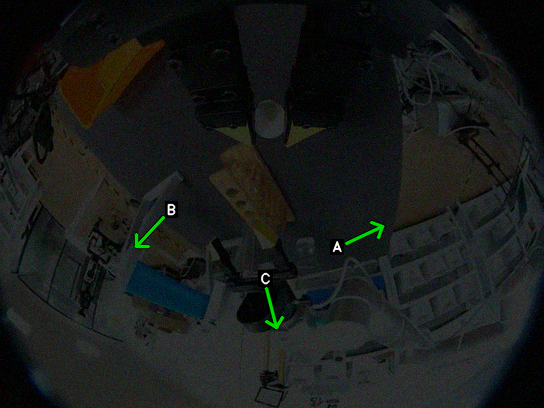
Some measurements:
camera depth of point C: 287 mm.
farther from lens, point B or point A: Point A.
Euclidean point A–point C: 451 mm.
